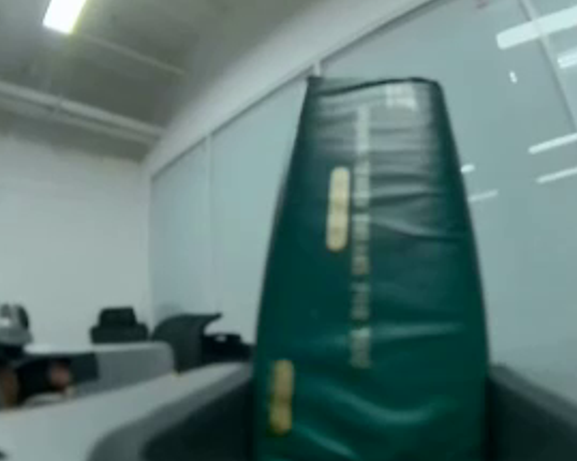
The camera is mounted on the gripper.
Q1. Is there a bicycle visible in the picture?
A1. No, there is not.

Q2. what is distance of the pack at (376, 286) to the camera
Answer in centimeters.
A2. 9.0 cm

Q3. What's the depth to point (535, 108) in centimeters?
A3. 87.9 cm

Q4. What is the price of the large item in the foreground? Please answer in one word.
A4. Unknown

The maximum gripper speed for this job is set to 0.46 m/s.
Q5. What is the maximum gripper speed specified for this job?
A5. The maximum gripper speed is 0.46 m/s.

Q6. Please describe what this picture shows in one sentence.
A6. A shiny dark green package with pale markings stands upright in the foreground of an office-like room with glass panels, desks and black chairs.

